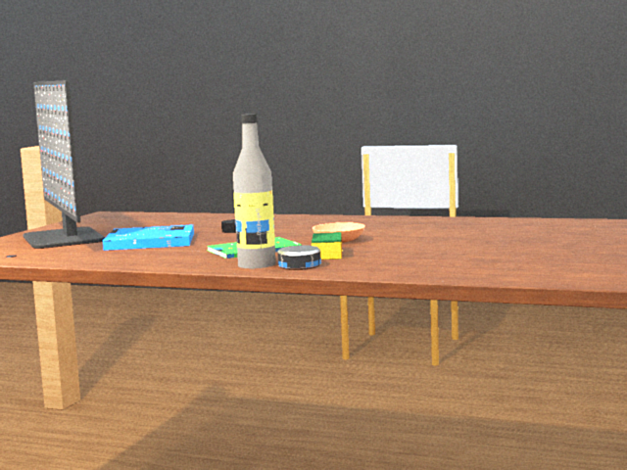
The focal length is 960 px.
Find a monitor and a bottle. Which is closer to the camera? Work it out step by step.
Monitor: at (59, 167), depth ≈ 227.0 cm
Bottle: at (254, 202), depth ≈ 187.9 cm
Comparison: 187.9 < 227.0
Answer: bottle
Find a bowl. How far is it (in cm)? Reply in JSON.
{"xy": [348, 229], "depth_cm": 221.1}
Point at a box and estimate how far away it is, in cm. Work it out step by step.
Pixel: (149, 237)
Endpoints: (102, 239), (192, 235)
Apparent size = √((192 - 102)² + (239 - 235)²) = 90 px
True size ≈ 20.4 cm
Depth = focal length × true size / apparent size = 960 × 20.4 / 90 = 217.6 cm
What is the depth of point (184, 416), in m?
3.41
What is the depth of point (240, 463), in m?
2.97
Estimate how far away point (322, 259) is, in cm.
195.8
